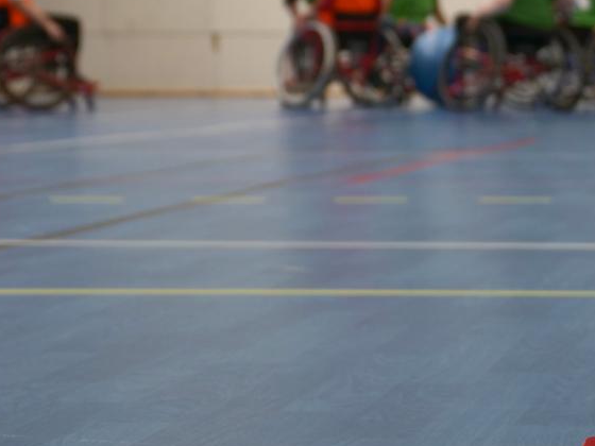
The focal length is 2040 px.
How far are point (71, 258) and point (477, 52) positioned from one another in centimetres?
1085

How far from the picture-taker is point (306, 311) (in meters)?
4.35

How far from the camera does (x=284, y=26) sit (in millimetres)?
25629

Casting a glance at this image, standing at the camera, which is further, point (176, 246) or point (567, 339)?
point (176, 246)

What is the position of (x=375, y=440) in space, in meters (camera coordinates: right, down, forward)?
(0.11, 0.31, 2.91)

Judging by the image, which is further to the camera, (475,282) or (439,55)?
(439,55)

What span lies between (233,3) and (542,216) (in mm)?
19154

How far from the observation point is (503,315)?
4.27 m

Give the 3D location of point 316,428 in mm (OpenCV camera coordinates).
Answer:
(27, 302, 2998)

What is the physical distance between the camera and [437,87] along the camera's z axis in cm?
1640

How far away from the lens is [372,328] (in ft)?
13.4

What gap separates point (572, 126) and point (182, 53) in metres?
12.8

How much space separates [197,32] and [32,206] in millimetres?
18750

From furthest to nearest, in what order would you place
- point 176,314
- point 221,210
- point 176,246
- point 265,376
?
point 221,210
point 176,246
point 176,314
point 265,376

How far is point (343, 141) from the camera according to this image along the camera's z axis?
461 inches

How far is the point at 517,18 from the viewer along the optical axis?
15721 millimetres

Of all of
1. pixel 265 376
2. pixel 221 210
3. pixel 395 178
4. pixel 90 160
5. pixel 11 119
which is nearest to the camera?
pixel 265 376

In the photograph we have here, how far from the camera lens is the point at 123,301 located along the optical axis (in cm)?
454

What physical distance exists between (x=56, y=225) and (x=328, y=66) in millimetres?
10167

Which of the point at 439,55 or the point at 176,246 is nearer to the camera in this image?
the point at 176,246

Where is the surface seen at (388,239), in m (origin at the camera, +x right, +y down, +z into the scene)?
(0.27, 0.05, 5.97)

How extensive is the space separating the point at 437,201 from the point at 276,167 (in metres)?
2.17

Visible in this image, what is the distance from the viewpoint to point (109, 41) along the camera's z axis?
26.0 meters
